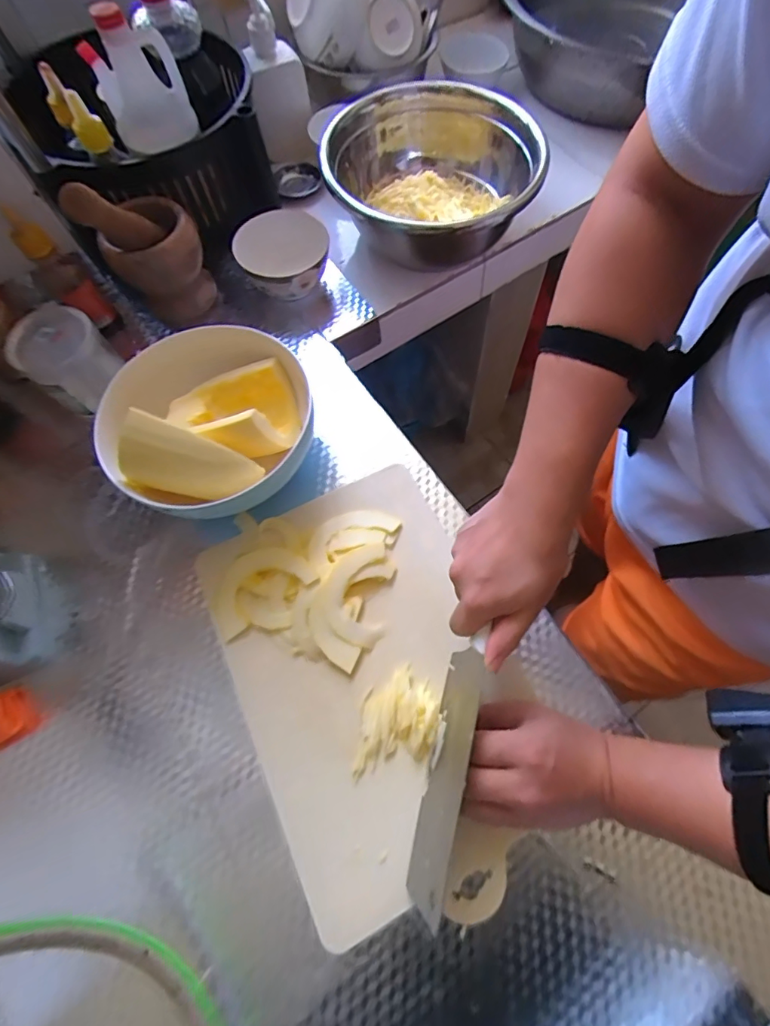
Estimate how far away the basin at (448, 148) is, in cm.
61.6
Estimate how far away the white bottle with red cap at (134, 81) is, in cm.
51.4
